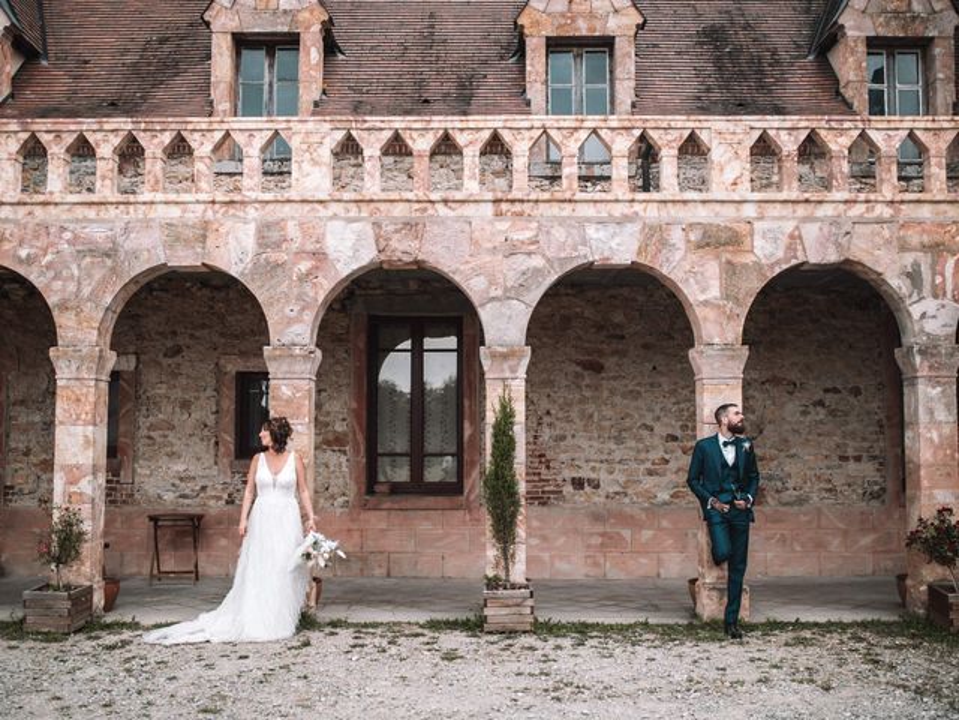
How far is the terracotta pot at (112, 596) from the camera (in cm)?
853.1
